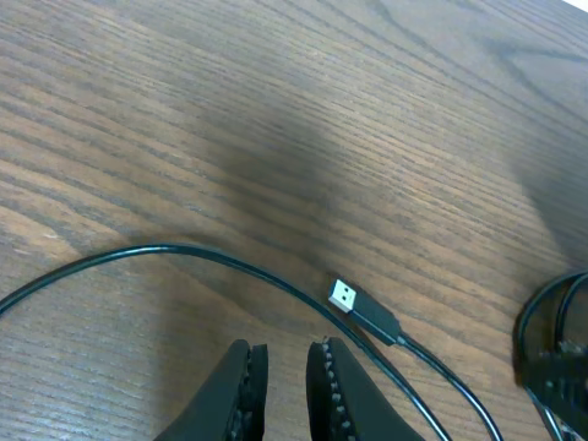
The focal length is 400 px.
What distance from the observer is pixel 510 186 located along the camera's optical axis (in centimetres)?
26.3

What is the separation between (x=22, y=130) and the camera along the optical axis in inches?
7.45

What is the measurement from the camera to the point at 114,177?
19.4 cm

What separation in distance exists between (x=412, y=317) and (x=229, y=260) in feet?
0.330

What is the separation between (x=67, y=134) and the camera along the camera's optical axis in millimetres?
195

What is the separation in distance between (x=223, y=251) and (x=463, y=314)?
0.445 feet

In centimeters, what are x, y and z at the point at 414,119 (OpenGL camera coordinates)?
(7.9, 6.6, -26.0)

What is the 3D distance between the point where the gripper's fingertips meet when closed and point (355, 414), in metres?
0.035

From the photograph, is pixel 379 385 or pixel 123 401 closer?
pixel 123 401

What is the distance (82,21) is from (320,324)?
210 mm

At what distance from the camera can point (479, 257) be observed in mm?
236

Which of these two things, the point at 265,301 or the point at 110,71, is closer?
the point at 265,301

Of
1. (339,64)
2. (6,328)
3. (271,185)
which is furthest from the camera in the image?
(339,64)

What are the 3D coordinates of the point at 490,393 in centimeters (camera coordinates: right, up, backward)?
(10.3, -9.1, -20.8)

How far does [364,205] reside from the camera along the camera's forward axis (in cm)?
22.7

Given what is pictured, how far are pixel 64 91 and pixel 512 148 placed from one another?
28.0 cm

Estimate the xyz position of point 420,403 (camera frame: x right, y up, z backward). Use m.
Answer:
(0.062, -0.089, -0.193)

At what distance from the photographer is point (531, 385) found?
0.661ft

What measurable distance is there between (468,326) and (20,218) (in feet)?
0.754

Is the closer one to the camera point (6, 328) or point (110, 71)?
point (6, 328)

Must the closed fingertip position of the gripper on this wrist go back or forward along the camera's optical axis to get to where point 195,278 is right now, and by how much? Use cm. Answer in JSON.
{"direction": "forward", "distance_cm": 9.2}

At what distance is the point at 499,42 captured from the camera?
1.032 ft

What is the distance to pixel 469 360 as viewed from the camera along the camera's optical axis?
0.211m

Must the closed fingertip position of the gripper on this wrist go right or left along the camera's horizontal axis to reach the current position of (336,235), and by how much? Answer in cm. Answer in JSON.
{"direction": "right", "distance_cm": 2.5}

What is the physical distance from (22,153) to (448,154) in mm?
240

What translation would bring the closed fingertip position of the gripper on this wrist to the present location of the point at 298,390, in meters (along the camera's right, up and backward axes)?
(0.004, -0.044, -0.087)

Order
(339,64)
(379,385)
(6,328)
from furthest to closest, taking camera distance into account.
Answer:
1. (339,64)
2. (379,385)
3. (6,328)
